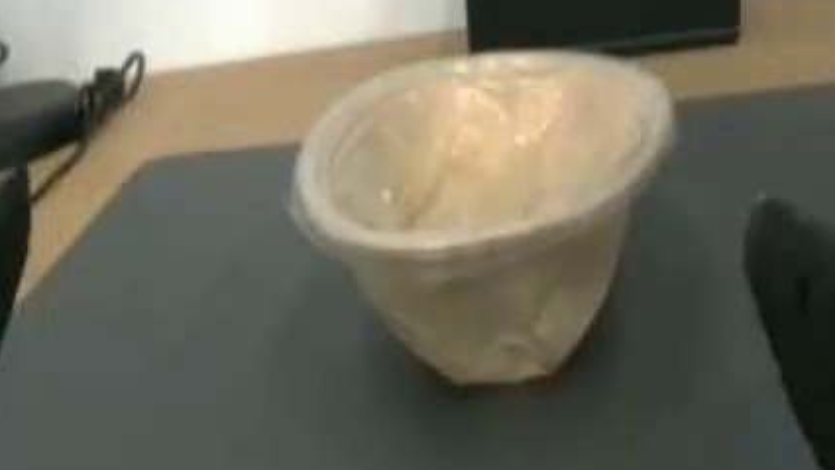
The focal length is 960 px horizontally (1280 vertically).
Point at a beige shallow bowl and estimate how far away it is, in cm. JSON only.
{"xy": [470, 183], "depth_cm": 46.0}
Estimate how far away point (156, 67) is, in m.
0.939
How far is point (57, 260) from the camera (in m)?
0.575
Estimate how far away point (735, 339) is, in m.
0.383
